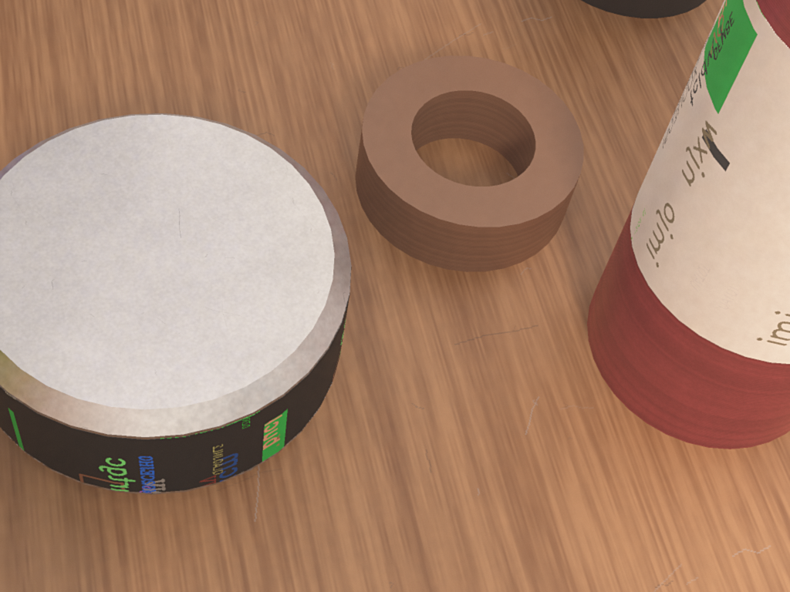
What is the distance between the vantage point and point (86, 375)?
24.9cm

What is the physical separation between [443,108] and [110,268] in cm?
10.7

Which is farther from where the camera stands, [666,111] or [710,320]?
[666,111]

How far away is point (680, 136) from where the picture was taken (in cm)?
24.9

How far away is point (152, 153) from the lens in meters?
0.28

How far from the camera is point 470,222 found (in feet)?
0.99

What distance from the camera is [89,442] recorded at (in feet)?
0.82

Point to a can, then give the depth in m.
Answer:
(165, 301), 0.261 m

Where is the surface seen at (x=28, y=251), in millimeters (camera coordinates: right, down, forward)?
(-77, -9, 264)

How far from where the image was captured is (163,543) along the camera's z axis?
10.56 inches

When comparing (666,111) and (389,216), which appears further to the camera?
(666,111)

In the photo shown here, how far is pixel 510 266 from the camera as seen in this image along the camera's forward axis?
1.049ft

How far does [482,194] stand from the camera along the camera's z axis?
30.7 cm

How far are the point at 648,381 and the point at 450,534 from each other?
5.8 centimetres

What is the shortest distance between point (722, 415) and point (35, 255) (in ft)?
0.51

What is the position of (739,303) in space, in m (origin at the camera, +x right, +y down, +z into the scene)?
(0.069, 0.001, 0.252)

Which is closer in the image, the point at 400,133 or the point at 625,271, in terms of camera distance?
the point at 625,271

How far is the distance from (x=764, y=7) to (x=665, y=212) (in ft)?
0.18
